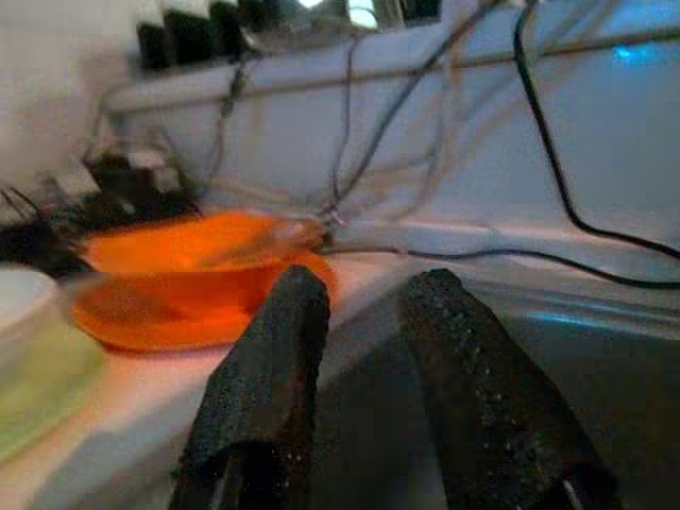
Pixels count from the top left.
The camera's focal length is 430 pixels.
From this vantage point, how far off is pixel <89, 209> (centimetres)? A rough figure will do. 59 centimetres from the camera.
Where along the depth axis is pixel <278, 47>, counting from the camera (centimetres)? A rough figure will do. Around 47 centimetres.
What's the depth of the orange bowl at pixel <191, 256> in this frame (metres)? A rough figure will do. 0.41 metres from the camera.
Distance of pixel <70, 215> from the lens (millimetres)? I'd say 606 millimetres.
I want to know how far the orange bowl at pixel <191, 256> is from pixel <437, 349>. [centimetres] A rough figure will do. I'd say 37 centimetres.
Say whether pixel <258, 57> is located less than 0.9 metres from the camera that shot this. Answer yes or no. yes
